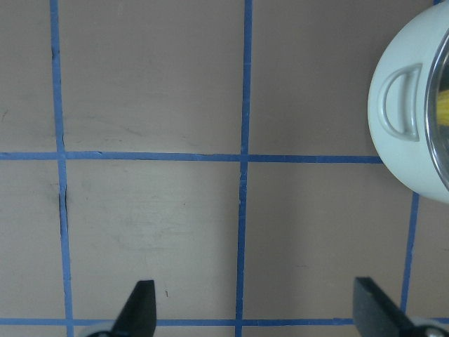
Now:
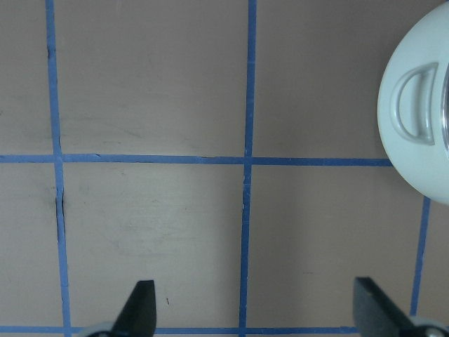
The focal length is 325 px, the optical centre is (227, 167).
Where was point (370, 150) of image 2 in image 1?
[362, 147]
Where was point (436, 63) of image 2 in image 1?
[420, 64]
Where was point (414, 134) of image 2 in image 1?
[401, 131]
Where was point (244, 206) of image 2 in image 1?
[240, 202]
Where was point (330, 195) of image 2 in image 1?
[323, 191]
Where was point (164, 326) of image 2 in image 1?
[163, 317]
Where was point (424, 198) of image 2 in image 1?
[412, 193]
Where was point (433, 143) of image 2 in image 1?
[417, 139]
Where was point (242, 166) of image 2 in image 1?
[238, 163]
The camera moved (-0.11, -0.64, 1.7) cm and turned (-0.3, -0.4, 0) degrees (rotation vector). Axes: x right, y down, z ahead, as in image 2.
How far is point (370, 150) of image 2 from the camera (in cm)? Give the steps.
Same point in image 1: (362, 147)
Lens distortion: small
Corrected for the turn = (362, 147) rotated by (0.3, 0.4, 0) degrees = (365, 145)
Parallax in x = 365 - 370 = -5 px, too small to triangulate
Estimated depth: about 41.7 cm
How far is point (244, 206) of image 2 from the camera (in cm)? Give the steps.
Same point in image 1: (240, 202)
Lens distortion: small
Corrected for the turn = (240, 202) rotated by (0.3, 0.4, 0) degrees = (242, 200)
Parallax in y = 200 - 206 = -6 px, too small to triangulate
Estimated depth: about 42.4 cm
